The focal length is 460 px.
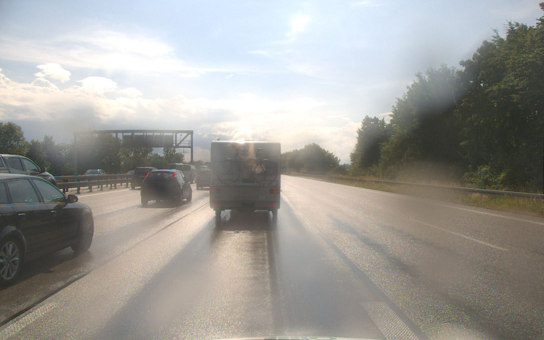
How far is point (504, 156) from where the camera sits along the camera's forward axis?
26.5m

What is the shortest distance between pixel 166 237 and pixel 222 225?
284cm

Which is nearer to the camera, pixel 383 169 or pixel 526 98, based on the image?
pixel 526 98

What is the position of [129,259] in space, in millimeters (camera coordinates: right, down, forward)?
(-2505, 1504, 7813)

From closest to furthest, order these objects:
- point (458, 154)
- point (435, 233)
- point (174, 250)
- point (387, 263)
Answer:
1. point (387, 263)
2. point (174, 250)
3. point (435, 233)
4. point (458, 154)

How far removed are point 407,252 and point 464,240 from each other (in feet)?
7.91

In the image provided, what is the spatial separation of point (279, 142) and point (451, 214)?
7.19m

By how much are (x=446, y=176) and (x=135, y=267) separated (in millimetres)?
31451

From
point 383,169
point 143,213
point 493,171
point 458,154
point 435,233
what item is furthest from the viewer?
point 383,169

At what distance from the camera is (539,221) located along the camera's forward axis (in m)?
14.7

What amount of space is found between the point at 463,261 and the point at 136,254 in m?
5.81

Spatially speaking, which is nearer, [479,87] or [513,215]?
[513,215]

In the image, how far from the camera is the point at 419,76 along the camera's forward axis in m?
39.4

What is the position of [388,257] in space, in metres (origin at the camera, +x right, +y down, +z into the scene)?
(1.97, 1.53, 8.08)

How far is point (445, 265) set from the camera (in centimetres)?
758

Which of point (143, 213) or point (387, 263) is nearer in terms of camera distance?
point (387, 263)

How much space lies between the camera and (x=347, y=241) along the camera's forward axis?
10.1 metres

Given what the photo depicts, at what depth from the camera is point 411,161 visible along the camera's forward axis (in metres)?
43.8

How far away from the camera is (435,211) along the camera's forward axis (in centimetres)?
1805

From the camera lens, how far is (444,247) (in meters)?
9.41

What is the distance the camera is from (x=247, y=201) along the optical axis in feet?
44.9

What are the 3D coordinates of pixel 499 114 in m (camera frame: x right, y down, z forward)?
(12.12, -2.76, 24.91)

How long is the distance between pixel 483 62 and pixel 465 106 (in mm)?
3598
